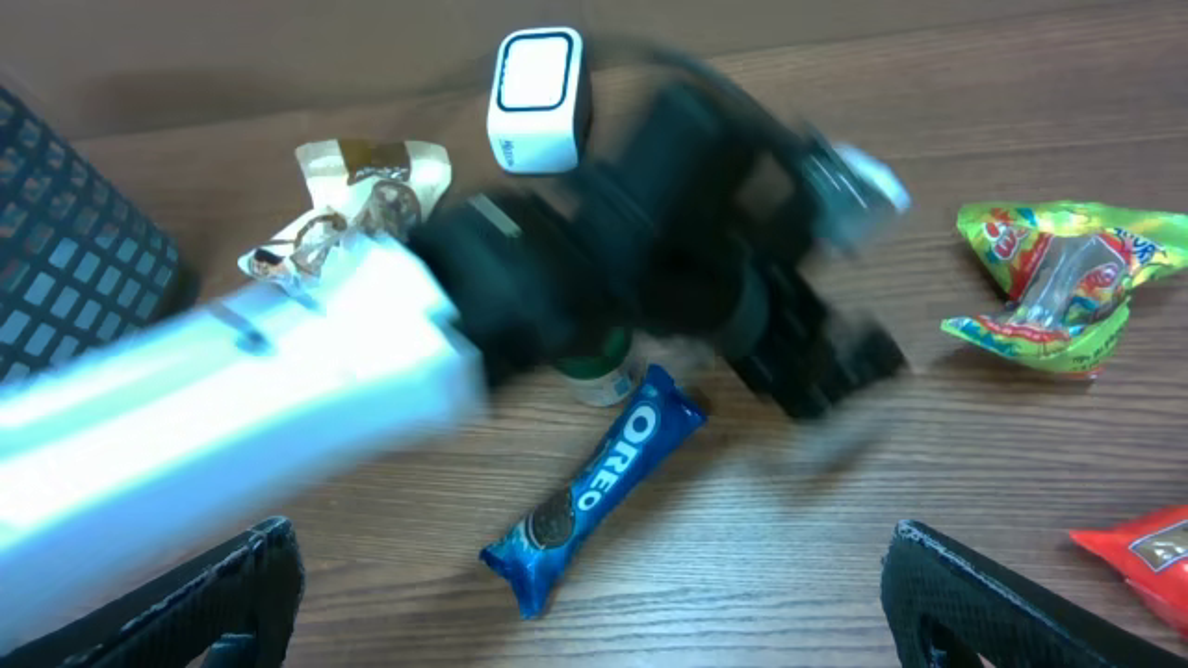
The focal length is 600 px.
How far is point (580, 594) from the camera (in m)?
0.426
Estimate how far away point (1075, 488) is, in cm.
38.6
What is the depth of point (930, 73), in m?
0.571
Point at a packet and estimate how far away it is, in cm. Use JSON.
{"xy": [529, 555], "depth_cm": 40.9}
